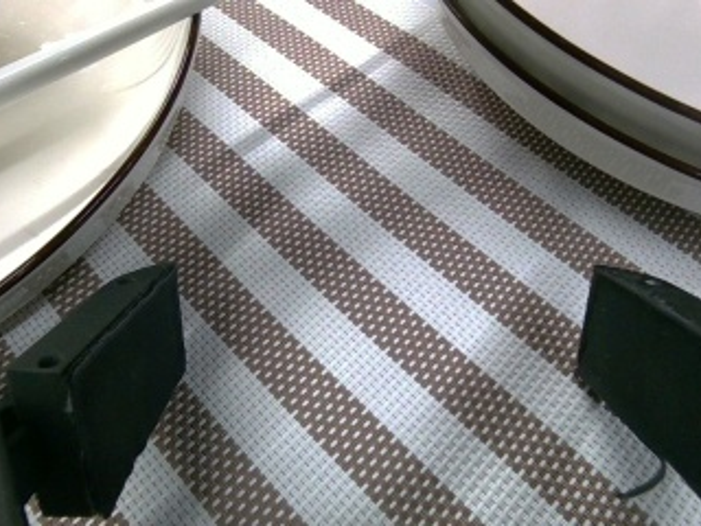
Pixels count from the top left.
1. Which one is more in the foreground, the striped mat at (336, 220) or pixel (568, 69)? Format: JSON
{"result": "pixel (568, 69)"}
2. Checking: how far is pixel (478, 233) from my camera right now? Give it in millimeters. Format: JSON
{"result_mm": 114}
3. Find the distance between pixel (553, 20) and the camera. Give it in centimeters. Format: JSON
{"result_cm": 13.0}
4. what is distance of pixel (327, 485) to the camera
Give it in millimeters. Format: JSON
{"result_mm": 88}
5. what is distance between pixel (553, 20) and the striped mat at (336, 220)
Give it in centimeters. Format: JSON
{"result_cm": 8.2}
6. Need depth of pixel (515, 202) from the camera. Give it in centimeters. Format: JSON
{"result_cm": 11.8}
